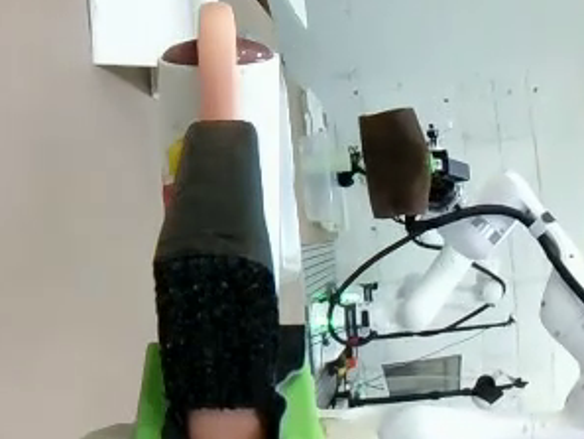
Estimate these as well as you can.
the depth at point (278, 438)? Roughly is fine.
0.12 metres

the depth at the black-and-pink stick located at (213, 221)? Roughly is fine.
0.12 metres

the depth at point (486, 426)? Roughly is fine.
1.11 metres

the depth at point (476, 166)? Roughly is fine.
3.89 metres

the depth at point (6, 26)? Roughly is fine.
0.41 metres

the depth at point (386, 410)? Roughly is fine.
1.20 metres

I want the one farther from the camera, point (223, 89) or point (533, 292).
Point (533, 292)

